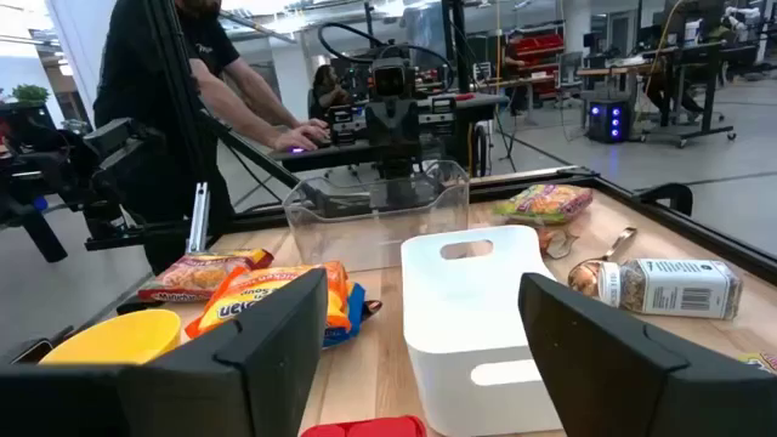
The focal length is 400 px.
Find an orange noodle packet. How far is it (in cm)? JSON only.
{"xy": [247, 285], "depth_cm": 39.7}
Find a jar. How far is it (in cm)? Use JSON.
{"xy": [668, 287], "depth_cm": 36.2}
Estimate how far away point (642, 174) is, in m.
3.415
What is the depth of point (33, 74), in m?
3.782
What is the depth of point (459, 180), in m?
0.553
